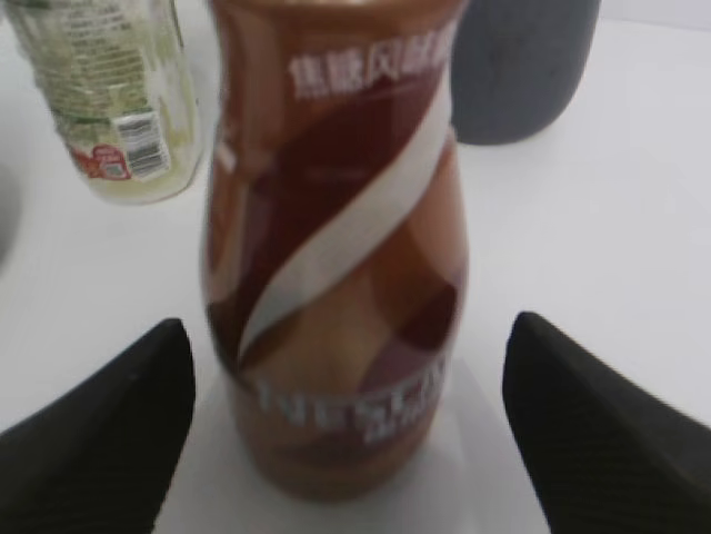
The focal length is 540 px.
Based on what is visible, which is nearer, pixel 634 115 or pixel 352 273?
pixel 352 273

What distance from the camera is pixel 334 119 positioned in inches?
2.68

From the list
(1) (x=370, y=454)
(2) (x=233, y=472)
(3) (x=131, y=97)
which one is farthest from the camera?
(3) (x=131, y=97)

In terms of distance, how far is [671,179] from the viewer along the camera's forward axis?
23.5 cm

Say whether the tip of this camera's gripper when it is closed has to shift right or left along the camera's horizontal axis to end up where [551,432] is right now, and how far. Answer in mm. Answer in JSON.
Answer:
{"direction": "right", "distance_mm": 36}

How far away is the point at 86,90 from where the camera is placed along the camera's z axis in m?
0.18

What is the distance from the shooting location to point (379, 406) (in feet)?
0.35

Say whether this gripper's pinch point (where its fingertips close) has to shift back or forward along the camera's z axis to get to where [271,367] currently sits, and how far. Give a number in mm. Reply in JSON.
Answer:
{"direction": "back", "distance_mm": 24}

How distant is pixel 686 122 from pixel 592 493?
0.767 feet

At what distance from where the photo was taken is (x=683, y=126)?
26.0 centimetres

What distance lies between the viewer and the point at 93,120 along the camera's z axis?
18.7cm

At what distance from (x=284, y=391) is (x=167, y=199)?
0.473ft

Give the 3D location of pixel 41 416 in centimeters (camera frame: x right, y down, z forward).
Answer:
(-4.6, 2.5, 8.0)

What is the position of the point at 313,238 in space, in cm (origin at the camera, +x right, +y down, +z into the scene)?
(-0.6, -0.1, 7.9)

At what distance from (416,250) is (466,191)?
0.15 m

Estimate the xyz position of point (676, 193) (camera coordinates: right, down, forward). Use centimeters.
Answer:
(13.3, -2.2, 23.0)

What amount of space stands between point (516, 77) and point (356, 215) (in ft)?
0.55

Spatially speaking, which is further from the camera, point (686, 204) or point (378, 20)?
point (686, 204)

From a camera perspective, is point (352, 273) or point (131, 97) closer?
point (352, 273)

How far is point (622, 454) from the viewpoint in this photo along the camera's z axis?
3.00 inches

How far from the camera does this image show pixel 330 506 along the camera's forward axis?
0.487 feet

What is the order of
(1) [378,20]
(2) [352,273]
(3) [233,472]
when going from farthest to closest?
(3) [233,472]
(2) [352,273]
(1) [378,20]

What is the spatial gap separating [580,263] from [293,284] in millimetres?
152

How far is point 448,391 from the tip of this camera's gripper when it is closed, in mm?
61

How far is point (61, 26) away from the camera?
161mm

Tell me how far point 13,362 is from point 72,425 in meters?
0.12

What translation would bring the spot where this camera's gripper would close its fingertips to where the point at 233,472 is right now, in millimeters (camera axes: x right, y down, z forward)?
(-34, 38, 33)
